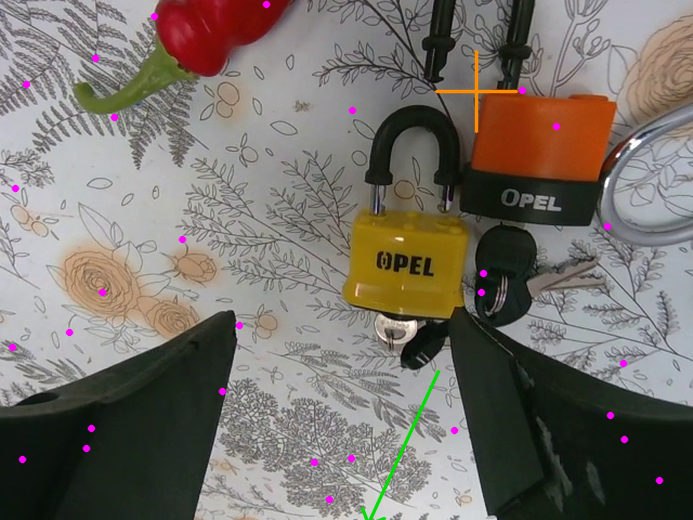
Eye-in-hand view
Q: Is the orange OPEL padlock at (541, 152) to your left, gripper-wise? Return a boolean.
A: False
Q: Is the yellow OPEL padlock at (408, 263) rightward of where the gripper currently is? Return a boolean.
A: True
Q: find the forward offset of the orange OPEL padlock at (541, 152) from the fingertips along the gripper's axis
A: About 1.5 in
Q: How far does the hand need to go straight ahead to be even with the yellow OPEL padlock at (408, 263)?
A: About 0.9 in
